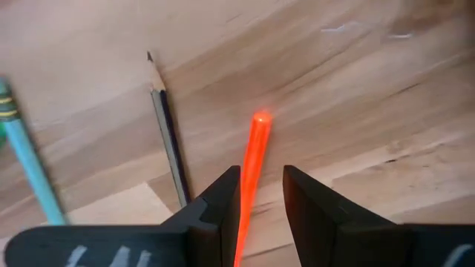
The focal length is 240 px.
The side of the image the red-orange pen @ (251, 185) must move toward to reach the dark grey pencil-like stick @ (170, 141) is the left.
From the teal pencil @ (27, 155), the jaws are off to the right as seen in the photo.
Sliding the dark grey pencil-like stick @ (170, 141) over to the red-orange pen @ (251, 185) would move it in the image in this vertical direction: down.
